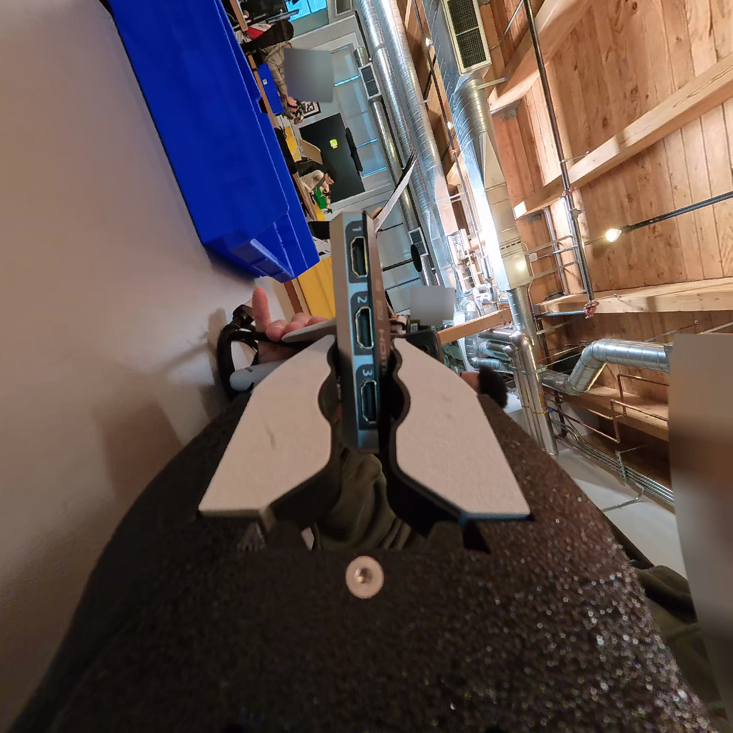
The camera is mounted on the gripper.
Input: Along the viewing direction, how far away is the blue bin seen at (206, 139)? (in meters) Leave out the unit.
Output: 0.313
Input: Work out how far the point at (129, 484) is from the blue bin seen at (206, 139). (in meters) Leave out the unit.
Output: 0.335
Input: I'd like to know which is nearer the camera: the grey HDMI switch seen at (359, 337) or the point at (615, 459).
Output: grey HDMI switch seen at (359, 337)
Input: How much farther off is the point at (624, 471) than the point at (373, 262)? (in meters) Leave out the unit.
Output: 3.062
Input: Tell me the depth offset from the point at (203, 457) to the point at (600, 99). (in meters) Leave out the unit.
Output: 2.631
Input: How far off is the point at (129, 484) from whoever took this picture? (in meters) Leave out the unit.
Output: 0.151
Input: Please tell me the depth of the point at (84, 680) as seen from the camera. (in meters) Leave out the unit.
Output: 0.041
